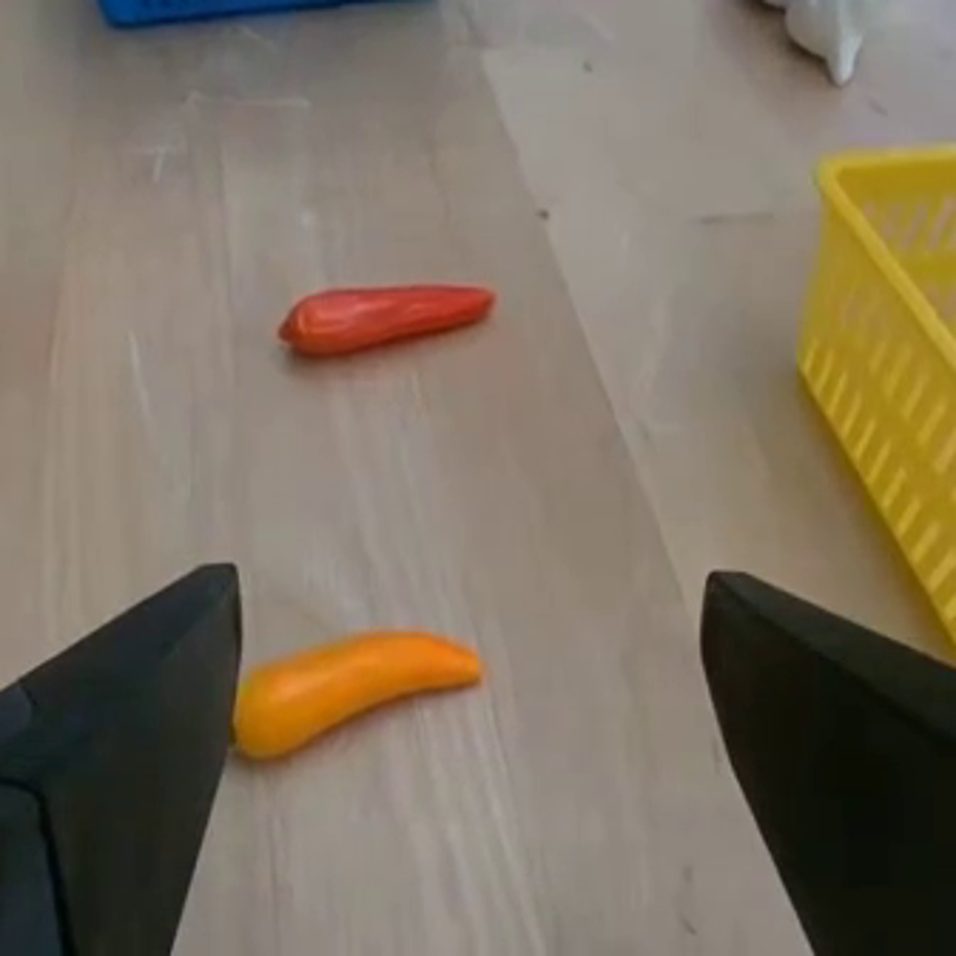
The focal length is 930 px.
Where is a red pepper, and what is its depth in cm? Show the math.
Pixel: (345, 320)
Opposite edges: (279, 328), (491, 307)
Size in the image = √((491 - 279)² + (328 - 307)²) = 213 px
Real size ≈ 5.7 cm
Depth = focal length × real size / size in the image = 930 × 5.7 / 213 = 24.9 cm
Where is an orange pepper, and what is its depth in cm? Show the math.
Pixel: (308, 689)
Opposite edges: (336, 644), (361, 711)
Size in the image = √((361 - 336)² + (711 - 644)²) = 72 px
Real size ≈ 1.3 cm
Depth = focal length × real size / size in the image = 930 × 1.3 / 72 = 16.8 cm
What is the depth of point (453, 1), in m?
0.351
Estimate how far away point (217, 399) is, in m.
0.231
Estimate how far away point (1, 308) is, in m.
0.247
